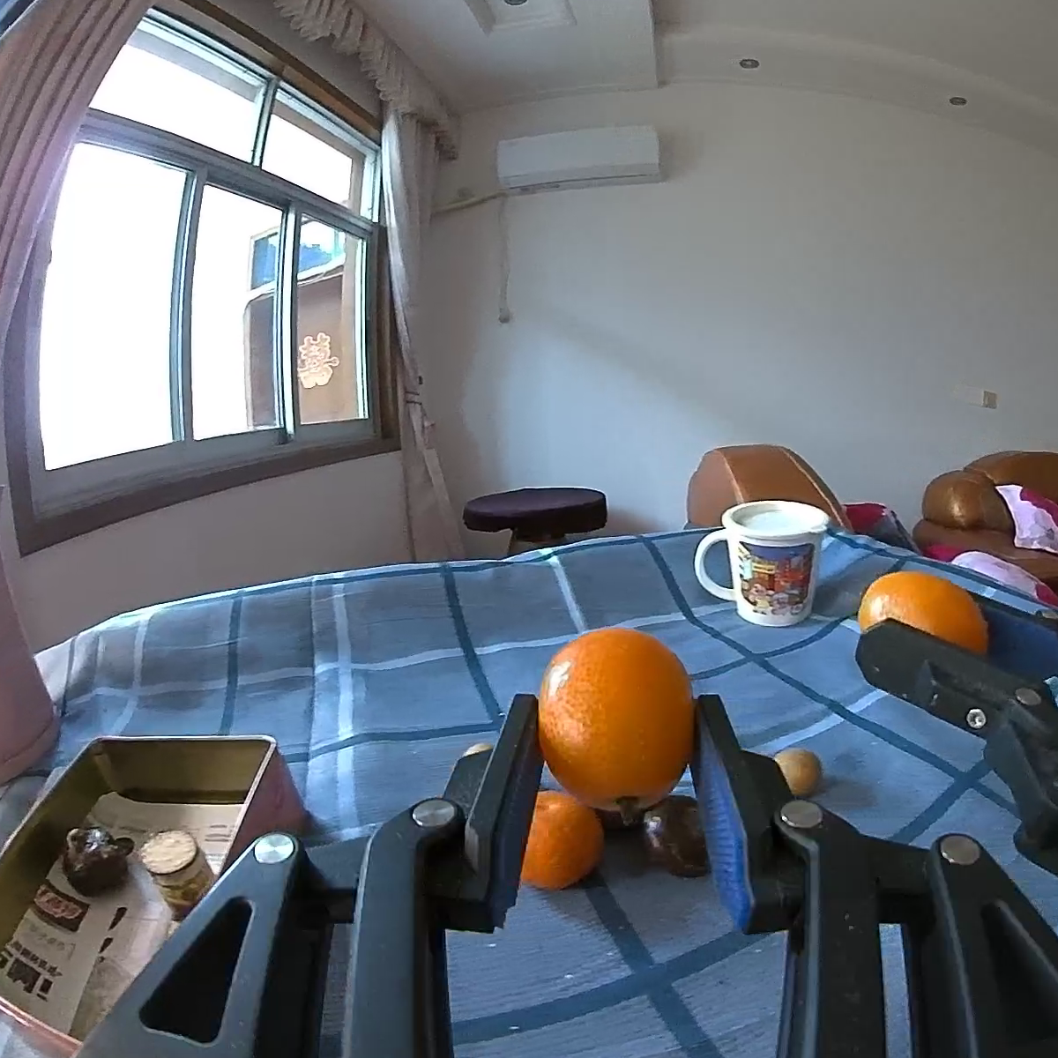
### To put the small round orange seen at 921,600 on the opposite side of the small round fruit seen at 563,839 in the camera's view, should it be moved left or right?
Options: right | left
left

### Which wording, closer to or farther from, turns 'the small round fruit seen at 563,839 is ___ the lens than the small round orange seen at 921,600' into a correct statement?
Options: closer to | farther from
farther from

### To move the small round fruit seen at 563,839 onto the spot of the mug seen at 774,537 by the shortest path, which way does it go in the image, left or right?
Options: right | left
right

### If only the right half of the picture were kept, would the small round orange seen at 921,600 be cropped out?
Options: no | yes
no

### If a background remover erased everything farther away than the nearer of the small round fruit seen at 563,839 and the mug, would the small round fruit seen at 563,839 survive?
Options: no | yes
yes

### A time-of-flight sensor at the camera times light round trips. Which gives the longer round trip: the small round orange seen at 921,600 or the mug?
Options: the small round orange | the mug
the mug

